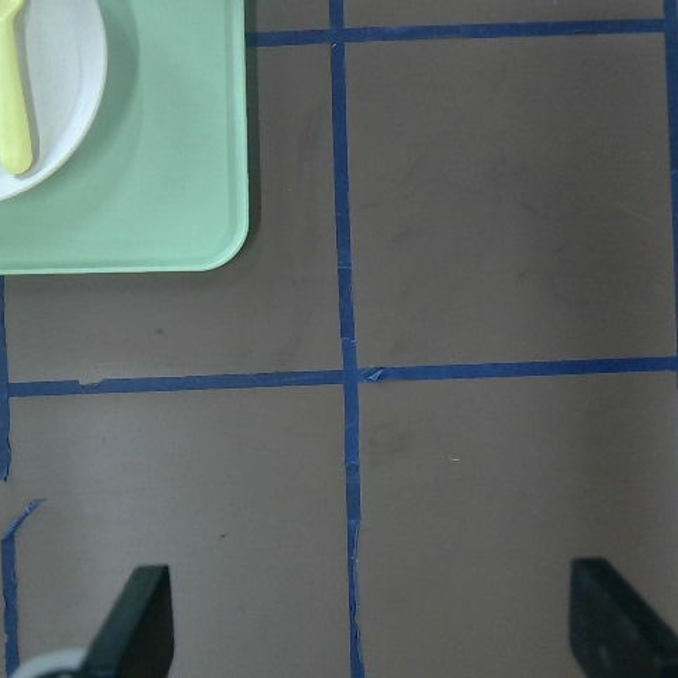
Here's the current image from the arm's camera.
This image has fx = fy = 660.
- distance from camera to the plate located at column 68, row 78: 45.2 cm
- the plate located at column 68, row 78 lateral displacement: left 18.7 cm
